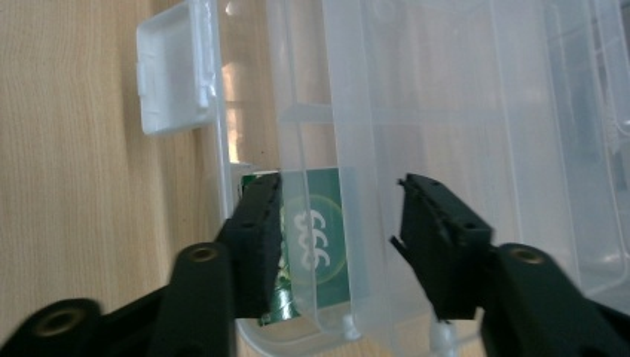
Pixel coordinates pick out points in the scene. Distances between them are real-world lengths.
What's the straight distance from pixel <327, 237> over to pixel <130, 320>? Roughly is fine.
around 6in
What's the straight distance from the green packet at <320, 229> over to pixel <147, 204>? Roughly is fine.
around 5in
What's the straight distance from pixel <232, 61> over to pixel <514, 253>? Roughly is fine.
around 10in
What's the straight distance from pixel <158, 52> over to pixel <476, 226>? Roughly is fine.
around 8in
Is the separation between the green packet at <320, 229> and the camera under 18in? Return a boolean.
true
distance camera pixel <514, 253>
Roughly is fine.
around 3in
